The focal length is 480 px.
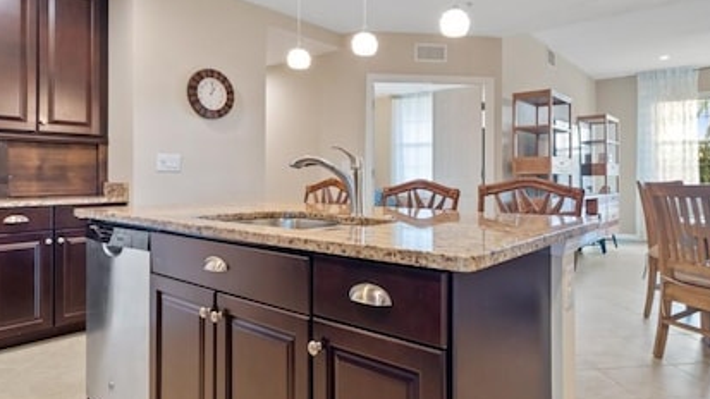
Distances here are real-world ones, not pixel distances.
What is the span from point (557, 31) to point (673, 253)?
3304mm

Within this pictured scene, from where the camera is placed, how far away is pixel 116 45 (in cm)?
347

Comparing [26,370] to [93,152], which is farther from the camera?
[93,152]

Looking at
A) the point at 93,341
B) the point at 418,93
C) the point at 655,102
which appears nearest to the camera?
the point at 93,341

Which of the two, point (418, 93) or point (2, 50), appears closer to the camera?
point (2, 50)

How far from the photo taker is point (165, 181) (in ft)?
11.6

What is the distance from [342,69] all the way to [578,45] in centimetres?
300

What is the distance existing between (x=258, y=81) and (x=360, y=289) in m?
3.31

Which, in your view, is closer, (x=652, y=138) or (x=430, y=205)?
(x=430, y=205)

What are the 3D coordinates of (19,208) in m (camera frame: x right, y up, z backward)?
(-1.96, -0.05, -3.02)

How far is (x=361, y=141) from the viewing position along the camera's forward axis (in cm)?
485

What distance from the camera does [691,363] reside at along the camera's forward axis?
2479 millimetres

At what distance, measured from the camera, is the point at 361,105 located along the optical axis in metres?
4.86

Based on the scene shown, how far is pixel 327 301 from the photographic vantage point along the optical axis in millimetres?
1167

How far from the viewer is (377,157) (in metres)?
6.42

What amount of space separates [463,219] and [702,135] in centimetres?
693

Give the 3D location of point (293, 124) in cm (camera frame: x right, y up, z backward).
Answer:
(-67, 85, -545)

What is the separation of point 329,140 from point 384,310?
162 inches

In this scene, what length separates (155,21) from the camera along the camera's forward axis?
3.42 m

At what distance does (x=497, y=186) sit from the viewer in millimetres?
2304

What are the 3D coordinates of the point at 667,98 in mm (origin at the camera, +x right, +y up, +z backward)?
(4718, 1514, -6852)

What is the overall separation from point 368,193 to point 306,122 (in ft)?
3.52

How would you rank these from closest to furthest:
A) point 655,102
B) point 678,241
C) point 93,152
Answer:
point 678,241
point 93,152
point 655,102
